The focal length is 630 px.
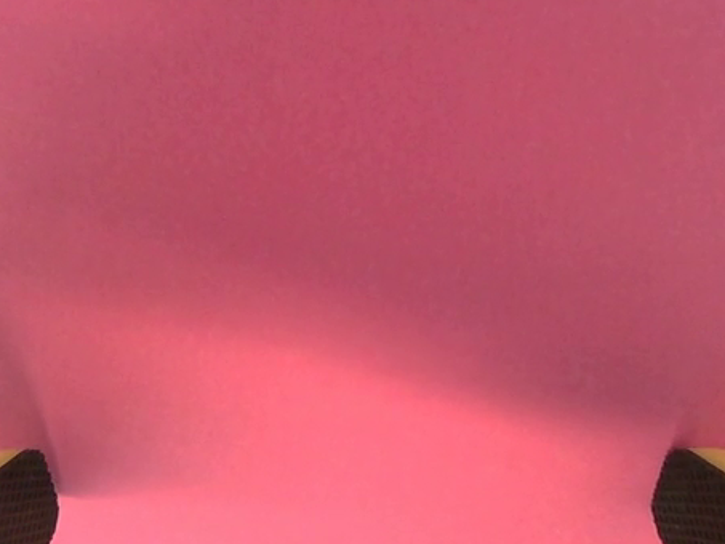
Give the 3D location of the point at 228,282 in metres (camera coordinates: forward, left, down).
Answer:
(0.082, 0.018, 0.001)

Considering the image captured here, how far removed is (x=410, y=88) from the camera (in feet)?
0.231

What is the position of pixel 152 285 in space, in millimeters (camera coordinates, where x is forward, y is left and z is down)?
(82, 28, 2)

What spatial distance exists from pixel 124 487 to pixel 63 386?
20 mm

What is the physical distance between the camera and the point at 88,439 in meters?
0.093

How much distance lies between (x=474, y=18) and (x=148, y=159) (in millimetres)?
41

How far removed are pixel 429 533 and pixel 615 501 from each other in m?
0.028

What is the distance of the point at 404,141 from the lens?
0.240ft

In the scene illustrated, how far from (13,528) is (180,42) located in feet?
0.220

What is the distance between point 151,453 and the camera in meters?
0.094

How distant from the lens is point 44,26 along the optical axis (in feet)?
0.223

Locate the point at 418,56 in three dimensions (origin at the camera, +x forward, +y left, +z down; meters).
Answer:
(0.069, -0.006, -0.024)

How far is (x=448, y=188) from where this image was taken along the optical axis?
7.5 centimetres

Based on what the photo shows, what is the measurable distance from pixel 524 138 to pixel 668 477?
56 mm

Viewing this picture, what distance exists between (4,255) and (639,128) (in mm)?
80

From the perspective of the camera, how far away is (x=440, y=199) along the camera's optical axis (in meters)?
0.076

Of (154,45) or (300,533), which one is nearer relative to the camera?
(154,45)

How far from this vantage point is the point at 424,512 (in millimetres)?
98

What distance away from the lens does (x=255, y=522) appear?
0.327 ft
